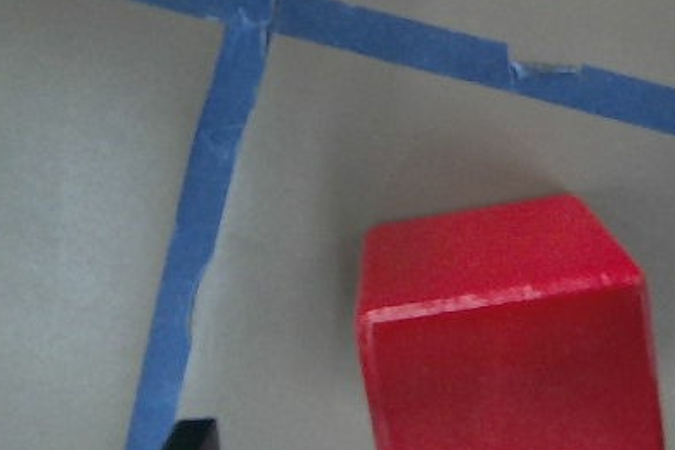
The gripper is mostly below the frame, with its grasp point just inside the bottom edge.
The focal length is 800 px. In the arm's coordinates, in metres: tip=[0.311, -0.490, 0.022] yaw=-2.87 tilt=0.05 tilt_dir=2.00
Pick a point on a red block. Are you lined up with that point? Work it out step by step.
Red block: pixel (506, 345)
Where the gripper would land: (460, 437)
Offset right in the image ≈ 0.006 m
Offset up in the image ≈ 0.028 m
Image right, in the arm's axes = (cos(yaw), sin(yaw)) = (cos(-2.87), sin(-2.87)) = (-0.963, -0.268)
Image up, in the arm's axes = (-sin(yaw), cos(yaw)) = (0.268, -0.963)
Move = offset right * image right + offset up * image up = 0.006 * (-0.963, -0.268) + 0.028 * (0.268, -0.963) = (0.002, -0.029) m
Target = tip + move = (0.311, -0.490) + (0.002, -0.029) = (0.313, -0.519) m
Length of the move = sqrt(0.002^2 + (-0.029)^2) = 0.029 m
Lined up (within 0.02 m)? 0.029 >= 0.02, so no
